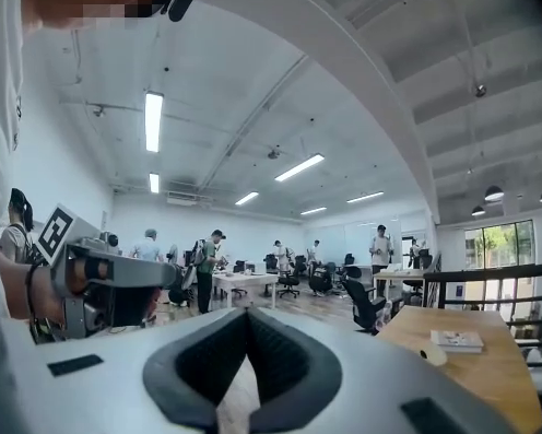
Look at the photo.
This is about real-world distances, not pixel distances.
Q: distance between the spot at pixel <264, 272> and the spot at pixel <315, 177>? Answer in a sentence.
That's roughly 11.9 feet.

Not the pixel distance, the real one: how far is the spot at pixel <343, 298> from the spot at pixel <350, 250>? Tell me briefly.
~8.3 feet

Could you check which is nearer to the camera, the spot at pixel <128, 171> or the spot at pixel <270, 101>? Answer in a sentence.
The spot at pixel <270, 101> is the nearer one.

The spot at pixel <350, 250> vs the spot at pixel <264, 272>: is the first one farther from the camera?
yes

